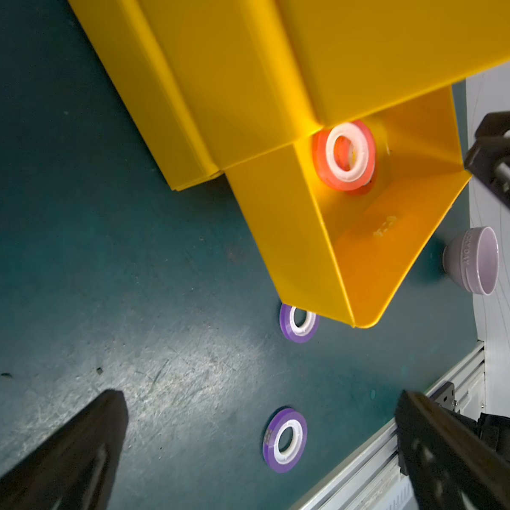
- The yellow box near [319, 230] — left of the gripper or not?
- No.
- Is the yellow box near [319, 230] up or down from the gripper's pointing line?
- Up.
